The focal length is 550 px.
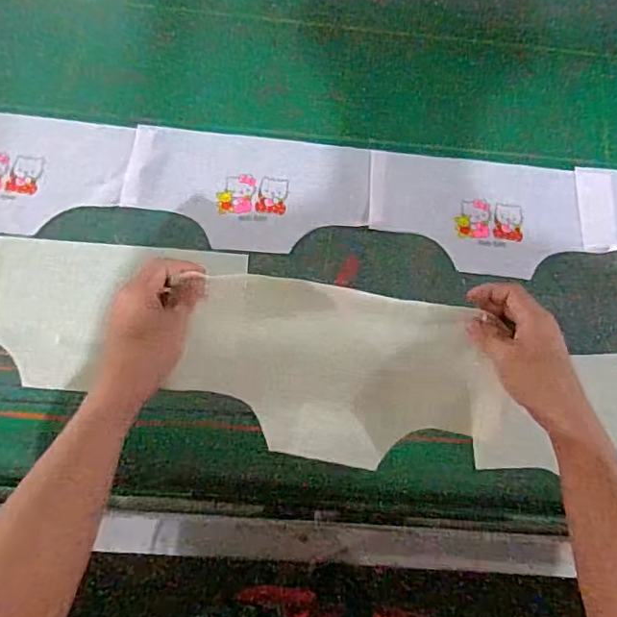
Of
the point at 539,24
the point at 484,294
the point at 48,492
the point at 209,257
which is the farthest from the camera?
the point at 539,24

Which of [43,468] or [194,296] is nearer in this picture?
[43,468]

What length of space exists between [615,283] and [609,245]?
0.051 metres

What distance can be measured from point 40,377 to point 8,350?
46 millimetres

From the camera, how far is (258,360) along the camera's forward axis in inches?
20.45

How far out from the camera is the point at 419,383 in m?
0.515

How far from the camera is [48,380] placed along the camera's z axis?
604 millimetres

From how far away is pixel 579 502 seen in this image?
1.408ft

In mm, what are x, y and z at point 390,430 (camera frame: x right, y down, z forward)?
(76, 111, 510)

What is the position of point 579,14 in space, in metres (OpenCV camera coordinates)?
(0.407, -0.440, 0.786)

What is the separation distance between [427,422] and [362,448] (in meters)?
0.068

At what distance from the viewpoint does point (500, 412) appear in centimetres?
57.9

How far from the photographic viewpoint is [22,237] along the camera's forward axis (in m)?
0.652

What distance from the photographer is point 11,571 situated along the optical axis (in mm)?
377

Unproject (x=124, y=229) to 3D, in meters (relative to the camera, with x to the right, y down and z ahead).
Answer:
(-0.213, -0.093, 0.657)

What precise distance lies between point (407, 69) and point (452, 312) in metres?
0.568

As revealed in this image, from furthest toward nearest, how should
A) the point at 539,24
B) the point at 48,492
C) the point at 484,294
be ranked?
the point at 539,24
the point at 484,294
the point at 48,492

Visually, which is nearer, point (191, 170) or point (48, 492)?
point (48, 492)

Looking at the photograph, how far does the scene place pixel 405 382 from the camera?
1.684ft

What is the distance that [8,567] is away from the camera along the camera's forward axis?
37.7cm

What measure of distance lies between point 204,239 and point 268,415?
244 millimetres

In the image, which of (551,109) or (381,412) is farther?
(551,109)

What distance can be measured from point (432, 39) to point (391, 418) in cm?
67.4
